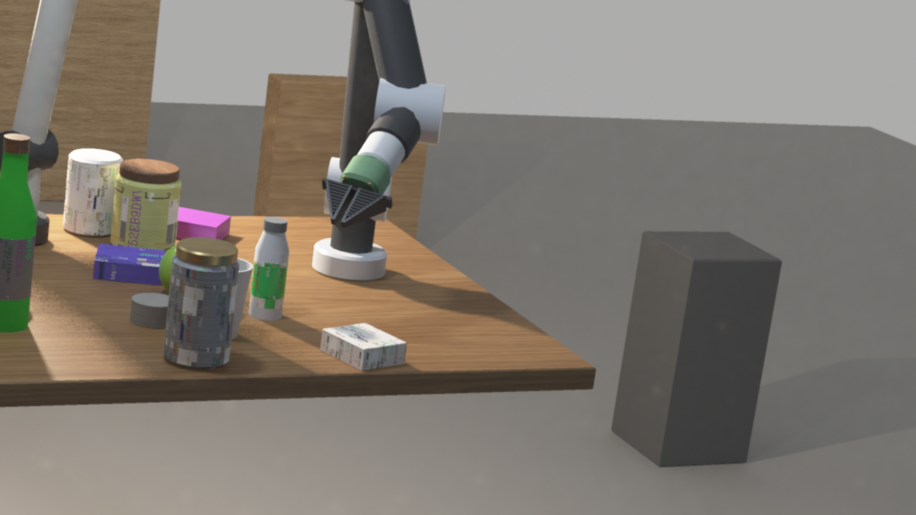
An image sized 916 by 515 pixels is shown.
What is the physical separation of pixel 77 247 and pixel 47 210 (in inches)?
120.62

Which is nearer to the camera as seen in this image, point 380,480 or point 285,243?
point 285,243

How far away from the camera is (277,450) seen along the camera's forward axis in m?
4.358

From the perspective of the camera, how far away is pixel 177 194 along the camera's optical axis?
2.897 m

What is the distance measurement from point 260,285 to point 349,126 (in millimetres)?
286

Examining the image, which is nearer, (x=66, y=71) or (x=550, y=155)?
(x=66, y=71)

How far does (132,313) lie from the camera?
260.7cm

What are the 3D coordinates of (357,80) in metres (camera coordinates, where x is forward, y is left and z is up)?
(2.800, 0.132, 0.233)

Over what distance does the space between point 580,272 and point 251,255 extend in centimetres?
310.3

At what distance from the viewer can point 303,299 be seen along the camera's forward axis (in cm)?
279.8

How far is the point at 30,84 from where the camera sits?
2805 millimetres

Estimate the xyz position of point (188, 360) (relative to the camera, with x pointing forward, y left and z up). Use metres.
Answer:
(2.463, 0.312, -0.119)

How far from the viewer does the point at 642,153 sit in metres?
7.675

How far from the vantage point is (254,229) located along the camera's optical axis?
3097 millimetres

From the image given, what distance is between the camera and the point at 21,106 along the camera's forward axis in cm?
282.1

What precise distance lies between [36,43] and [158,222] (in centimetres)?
29.1

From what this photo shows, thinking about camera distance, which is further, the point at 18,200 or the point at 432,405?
the point at 432,405
